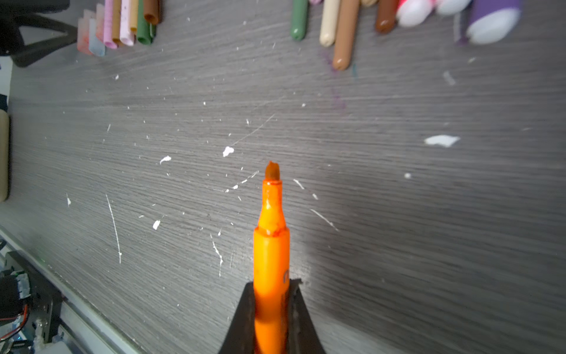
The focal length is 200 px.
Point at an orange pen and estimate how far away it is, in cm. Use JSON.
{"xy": [272, 240], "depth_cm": 7.4}
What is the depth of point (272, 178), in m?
0.078
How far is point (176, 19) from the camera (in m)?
0.196
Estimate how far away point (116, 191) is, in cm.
22.9
